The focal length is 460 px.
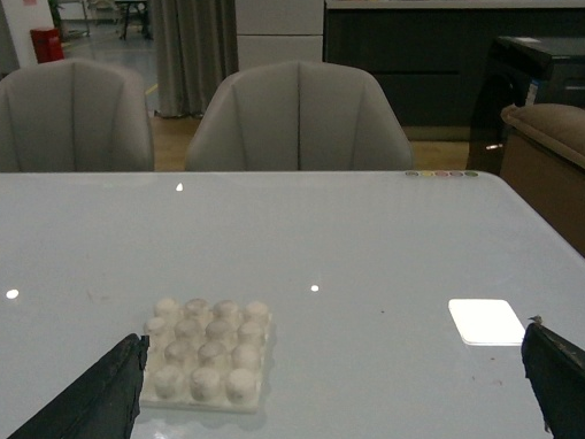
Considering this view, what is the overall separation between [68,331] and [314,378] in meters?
0.270

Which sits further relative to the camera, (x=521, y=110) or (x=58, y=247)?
(x=521, y=110)

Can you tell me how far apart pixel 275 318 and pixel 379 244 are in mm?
225

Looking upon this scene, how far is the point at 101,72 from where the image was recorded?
1.011 meters

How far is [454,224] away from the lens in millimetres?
716

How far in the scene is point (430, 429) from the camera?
388 millimetres

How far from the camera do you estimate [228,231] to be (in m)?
0.697

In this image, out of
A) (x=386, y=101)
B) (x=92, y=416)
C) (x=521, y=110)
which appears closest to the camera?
(x=92, y=416)

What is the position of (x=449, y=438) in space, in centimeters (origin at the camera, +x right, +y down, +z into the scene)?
(13.2, 18.4, 38.0)

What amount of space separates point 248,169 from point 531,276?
619 millimetres

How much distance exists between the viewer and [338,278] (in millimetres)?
588

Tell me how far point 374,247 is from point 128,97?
0.663 m

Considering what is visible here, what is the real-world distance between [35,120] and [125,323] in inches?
29.98

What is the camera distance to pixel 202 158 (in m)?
0.940

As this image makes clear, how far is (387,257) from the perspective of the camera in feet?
2.072

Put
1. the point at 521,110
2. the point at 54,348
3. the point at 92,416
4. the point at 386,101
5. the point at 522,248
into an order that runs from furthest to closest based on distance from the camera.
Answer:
the point at 521,110 > the point at 386,101 > the point at 522,248 > the point at 54,348 > the point at 92,416

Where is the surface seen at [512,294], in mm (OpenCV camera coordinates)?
(266, 92, 559)

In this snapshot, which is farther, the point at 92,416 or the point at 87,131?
the point at 87,131

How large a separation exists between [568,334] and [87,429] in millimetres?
544

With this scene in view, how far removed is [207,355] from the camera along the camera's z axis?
1.480 ft

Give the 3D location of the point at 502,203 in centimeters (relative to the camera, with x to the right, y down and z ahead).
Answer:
(35.4, -2.6, 78.2)

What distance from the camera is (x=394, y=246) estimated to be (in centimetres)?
66.0

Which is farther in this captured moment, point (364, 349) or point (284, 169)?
point (284, 169)
